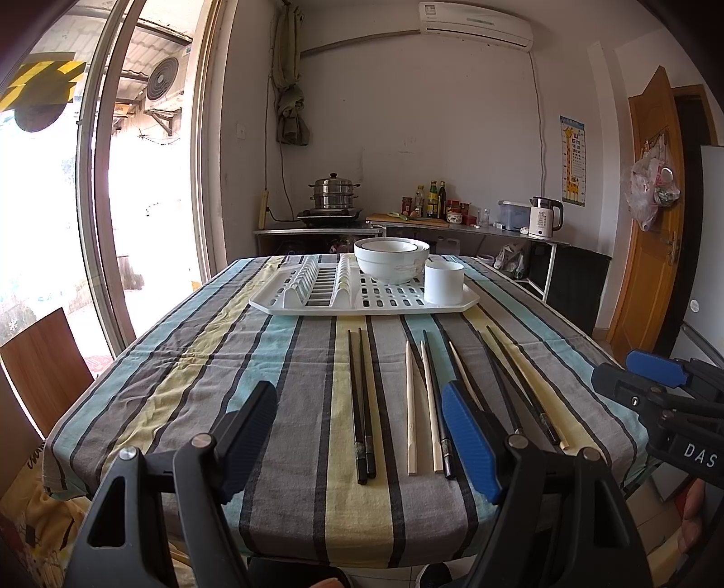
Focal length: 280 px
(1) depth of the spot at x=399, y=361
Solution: 12.5 inches
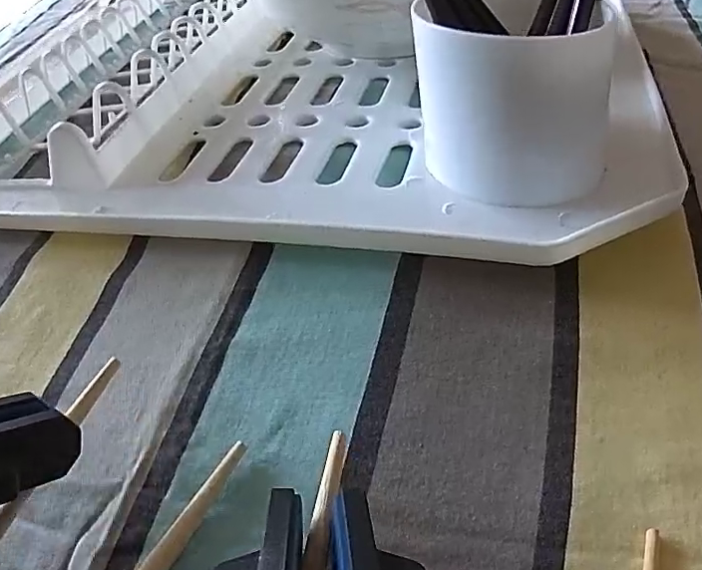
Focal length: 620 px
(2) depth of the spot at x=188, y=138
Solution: 10.3 inches
